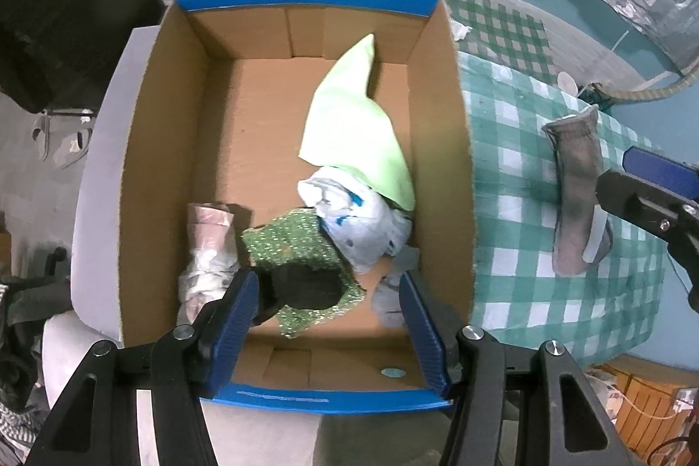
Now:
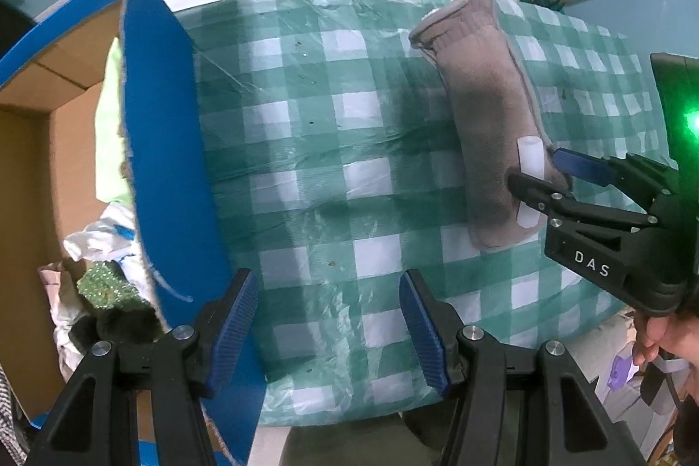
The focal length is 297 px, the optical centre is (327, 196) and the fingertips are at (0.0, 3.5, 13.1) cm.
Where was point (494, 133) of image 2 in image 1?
[584, 199]
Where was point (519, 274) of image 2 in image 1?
[571, 298]
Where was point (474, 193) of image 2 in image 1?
[563, 234]
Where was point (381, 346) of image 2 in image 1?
[491, 329]
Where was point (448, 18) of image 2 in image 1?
[577, 122]
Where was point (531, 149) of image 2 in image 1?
[601, 214]
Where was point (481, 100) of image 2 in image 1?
[581, 178]
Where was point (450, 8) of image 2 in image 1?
[580, 117]
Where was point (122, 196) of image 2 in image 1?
[349, 167]
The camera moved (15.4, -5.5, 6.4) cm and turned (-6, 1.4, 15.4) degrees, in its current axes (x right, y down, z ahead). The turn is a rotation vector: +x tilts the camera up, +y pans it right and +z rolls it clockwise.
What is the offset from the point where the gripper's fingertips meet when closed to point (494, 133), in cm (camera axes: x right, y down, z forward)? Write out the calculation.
In image 1: (584, 199)
Lens distortion: too large to triangulate
Depth ≈ 17.2 cm
Right of the camera ≈ 11.1 cm
Down from the camera ≈ -4.2 cm
Offset = (right, down, depth) − fingertips = (11.1, -4.2, 17.2) − (0.0, 3.5, 13.1) = (11.1, -7.7, 4.1) cm
Would closing now pinch that exact spot? no
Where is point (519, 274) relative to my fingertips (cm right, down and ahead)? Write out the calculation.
In image 1: (571, 298)
Lens distortion: significant, but it mostly cancels in the depth
Without the rotation = (571, 298) rotated by (6, -1.4, -15.4) degrees = (568, 199)
Disparity in y = 199 − 274 = -75 px
Pixels from centre = 199 − 196 = 3 px
Depth = (focal length × move down − pixels from centre × move ahead) ÷ disparity = (297 × (-5.5) − 3 × 6.4) ÷ (-75) = (-1633.5 − 19.2) ÷ (-75) = -1652.7 ÷ (-75) = 22.0 cm
Right of the camera ≈ 17.3 cm
Down from the camera ≈ 7.0 cm
Offset = (right, down, depth) − fingertips = (17.3, 7.0, 22.0) − (0.0, 3.5, 13.1) = (17.3, 3.5, 8.9) cm
Would closing now pinch that exact spot? no
